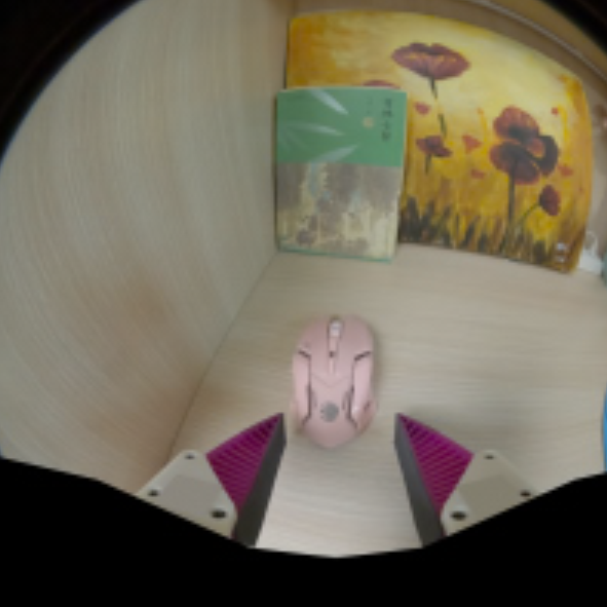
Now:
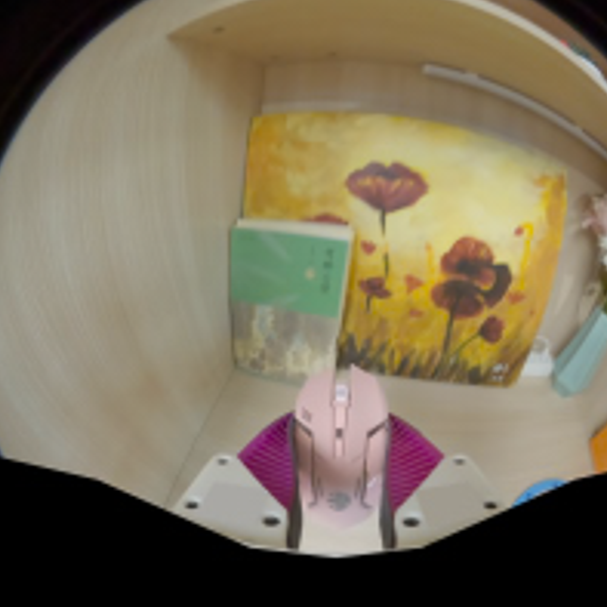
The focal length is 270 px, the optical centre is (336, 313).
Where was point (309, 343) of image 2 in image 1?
[370, 200]
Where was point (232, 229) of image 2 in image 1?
[278, 95]
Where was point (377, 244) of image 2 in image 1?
[430, 106]
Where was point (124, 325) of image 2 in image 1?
[162, 131]
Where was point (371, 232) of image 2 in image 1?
[423, 95]
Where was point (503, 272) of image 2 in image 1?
[550, 144]
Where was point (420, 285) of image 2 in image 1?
[478, 145]
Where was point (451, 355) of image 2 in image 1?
[516, 225]
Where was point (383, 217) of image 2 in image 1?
[433, 83]
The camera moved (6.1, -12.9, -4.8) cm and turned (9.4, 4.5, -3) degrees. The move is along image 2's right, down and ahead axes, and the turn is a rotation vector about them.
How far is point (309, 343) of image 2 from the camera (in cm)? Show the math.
In image 1: (370, 200)
Lens distortion: too large to triangulate
Depth by eye ≈ 38.7 cm
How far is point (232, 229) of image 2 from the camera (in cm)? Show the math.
In image 1: (278, 95)
Lens distortion: too large to triangulate
Depth by eye ≈ 34.4 cm
